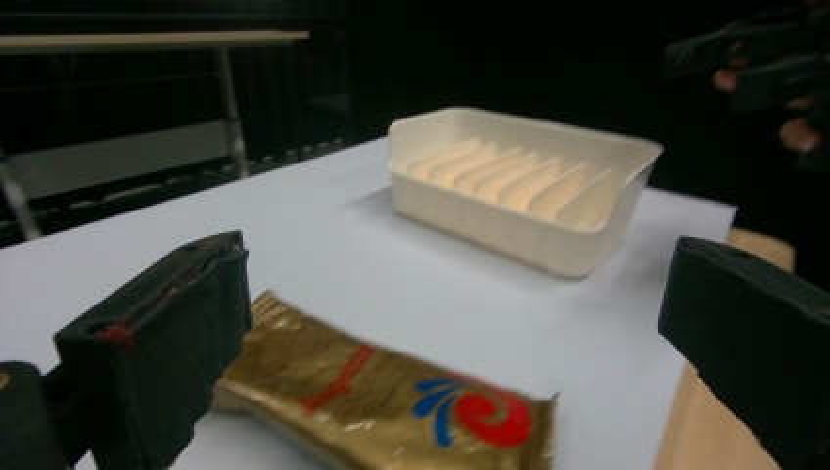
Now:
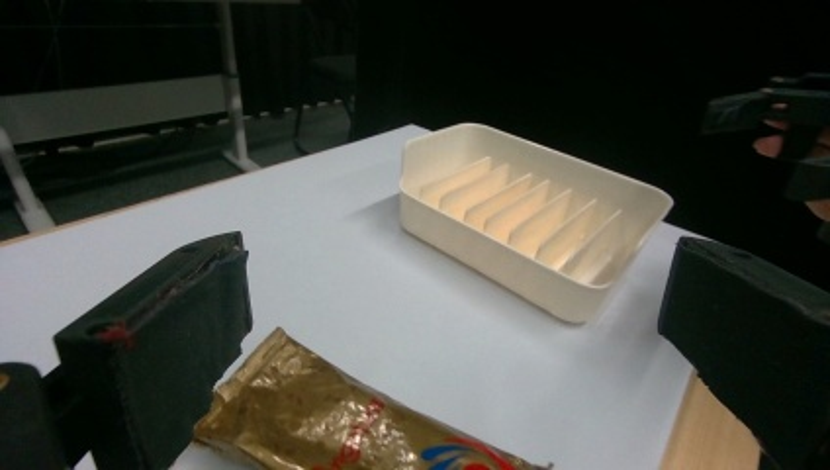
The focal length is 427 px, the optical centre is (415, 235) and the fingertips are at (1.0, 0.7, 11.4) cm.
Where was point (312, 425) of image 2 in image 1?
[299, 367]
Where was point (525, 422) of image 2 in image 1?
[529, 365]
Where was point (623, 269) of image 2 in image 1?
[616, 213]
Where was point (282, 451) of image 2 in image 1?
[266, 387]
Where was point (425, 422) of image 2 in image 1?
[419, 361]
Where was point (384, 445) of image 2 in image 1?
[375, 380]
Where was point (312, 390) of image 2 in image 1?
[300, 341]
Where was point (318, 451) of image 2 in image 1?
[305, 387]
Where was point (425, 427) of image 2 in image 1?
[419, 365]
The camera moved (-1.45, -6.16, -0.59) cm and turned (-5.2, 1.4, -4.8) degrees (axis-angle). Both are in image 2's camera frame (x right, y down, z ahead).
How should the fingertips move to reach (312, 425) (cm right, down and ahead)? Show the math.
In image 1: (299, 367)
Lens distortion: small
Without the rotation = (299, 367) rotated by (5.2, -1.4, 4.8) degrees = (282, 316)
Shift in y = 316 - 425 = -109 px
Pixels from centre = 316 - 235 = 81 px
Depth = (focal length · move down - pixels from centre · move ahead) / shift = (427 · (-6.16) - 81 · (-0.59)) / (-109) = (-2630.32 - (-47.79)) / (-109) = -2582.53 / (-109) = 23.7 cm
Right of the camera ≈ -5.8 cm
Down from the camera ≈ 10.7 cm
From the fingertips = (right, down, depth) - fingertips = (-5.8, 10.7, 23.7) - (1.0, 0.7, 11.4) = (-6.8, 10.0, 12.3) cm
Between the fingers? no
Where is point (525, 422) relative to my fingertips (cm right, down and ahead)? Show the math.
In image 1: (529, 365)
Lens distortion: small
Without the rotation = (529, 365) rotated by (5.2, -1.4, 4.8) degrees = (506, 331)
Shift in y = 331 - 422 = -91 px
Pixels from centre = 331 - 235 = 96 px
Depth = (focal length · move down - pixels from centre · move ahead) / shift = (427 · (-6.16) - 96 · (-0.59)) / (-91) = (-2630.32 - (-56.64)) / (-91) = -2573.68 / (-91) = 28.3 cm
Right of the camera = (x - centre x) · depth / focal length = (525 - 415) · 28.3 / 427 = 7.3 cm
Down from the camera = (y - centre y) · depth / focal length = (422 - 235) · 28.3 / 427 = 12.4 cm
From the fingertips = (right, down, depth) - fingertips = (7.3, 12.4, 28.3) - (1.0, 0.7, 11.4) = (6.3, 11.7, 16.9) cm
Between the fingers? no
